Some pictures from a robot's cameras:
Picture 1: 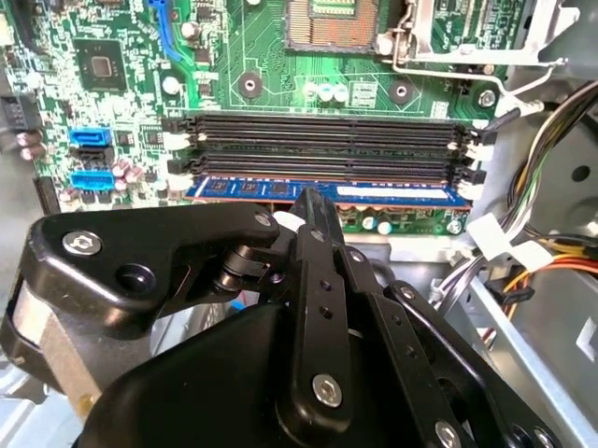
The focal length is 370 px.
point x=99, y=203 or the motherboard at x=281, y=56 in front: The motherboard at x=281, y=56.
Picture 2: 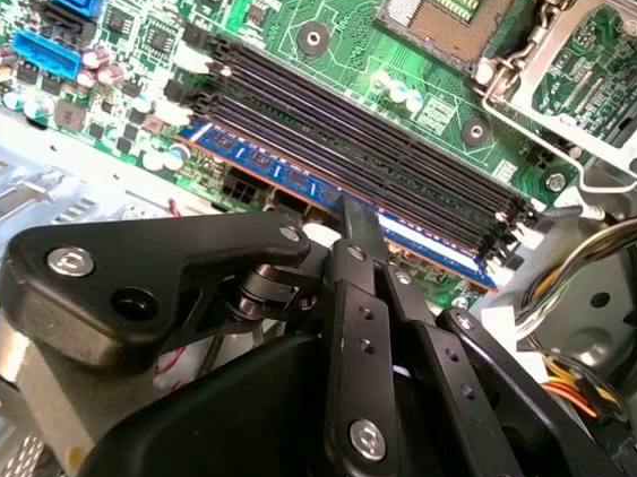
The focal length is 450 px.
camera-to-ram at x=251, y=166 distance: 15.8cm.
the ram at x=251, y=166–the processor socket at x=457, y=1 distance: 9.6cm.
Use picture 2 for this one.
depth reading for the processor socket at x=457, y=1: 16.1cm.
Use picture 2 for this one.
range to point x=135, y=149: 18.9cm.
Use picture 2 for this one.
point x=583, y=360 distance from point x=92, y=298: 26.5cm.
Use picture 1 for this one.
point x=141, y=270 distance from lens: 7.0cm.
